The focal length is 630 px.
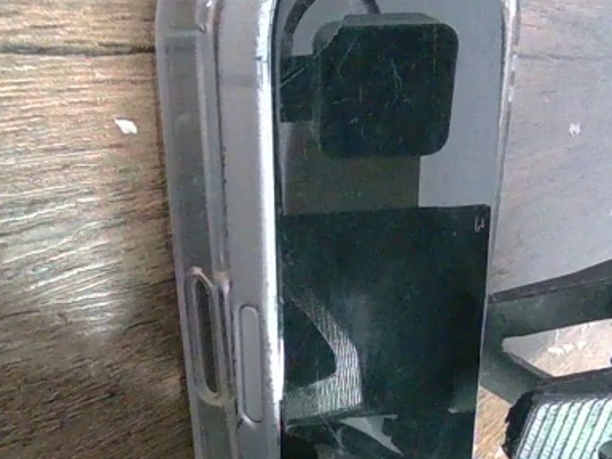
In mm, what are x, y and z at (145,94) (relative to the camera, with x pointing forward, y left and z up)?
(79, 20, 17)

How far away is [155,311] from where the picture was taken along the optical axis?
8.6 centimetres

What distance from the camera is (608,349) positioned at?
0.901 feet

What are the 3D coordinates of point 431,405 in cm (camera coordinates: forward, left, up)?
(11.2, -2.2, -3.2)

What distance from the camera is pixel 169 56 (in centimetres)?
7.6

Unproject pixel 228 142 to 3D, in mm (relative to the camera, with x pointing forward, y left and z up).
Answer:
(74, 9, 10)

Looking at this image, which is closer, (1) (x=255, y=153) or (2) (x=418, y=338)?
(1) (x=255, y=153)

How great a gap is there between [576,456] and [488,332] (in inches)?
1.62

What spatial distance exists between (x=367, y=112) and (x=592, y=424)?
0.233ft

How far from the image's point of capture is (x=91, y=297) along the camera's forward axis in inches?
3.08

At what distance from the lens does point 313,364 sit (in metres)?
0.085

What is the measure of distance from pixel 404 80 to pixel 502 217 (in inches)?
3.43

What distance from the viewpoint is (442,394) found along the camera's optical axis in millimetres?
114

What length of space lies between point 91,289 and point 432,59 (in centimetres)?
5.8

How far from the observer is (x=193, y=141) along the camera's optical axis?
0.076 meters

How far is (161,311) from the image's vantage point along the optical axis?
0.287 ft

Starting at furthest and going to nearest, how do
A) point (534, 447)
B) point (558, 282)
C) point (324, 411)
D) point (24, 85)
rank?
point (558, 282)
point (534, 447)
point (324, 411)
point (24, 85)

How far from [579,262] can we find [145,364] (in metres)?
0.179

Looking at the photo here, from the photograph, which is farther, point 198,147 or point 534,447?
point 534,447

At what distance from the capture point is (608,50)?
0.647 feet

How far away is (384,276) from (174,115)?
39 millimetres

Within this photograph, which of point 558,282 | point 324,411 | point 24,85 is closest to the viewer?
point 24,85

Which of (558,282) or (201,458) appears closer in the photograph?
(201,458)
